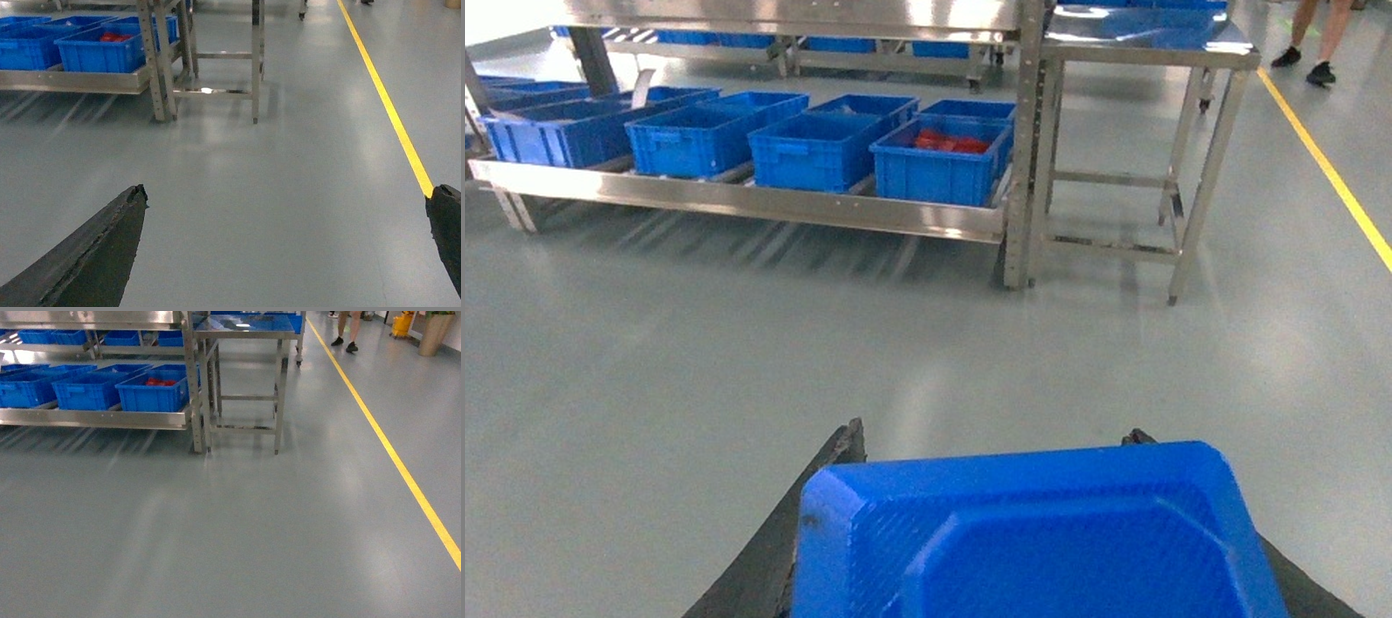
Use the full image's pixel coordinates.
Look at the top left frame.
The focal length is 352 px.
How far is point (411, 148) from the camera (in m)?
1.774
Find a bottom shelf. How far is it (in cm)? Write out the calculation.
Location: (55, 80)
Endpoints: (58, 67), (58, 91)
Span in pixels = 91 - 67 = 24 px
True span ≈ 11.9 cm
Depth = focal length * true span / span in pixels = 352 * 11.9 / 24 = 174.5 cm
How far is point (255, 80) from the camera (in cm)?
182.4
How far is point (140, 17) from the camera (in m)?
1.662
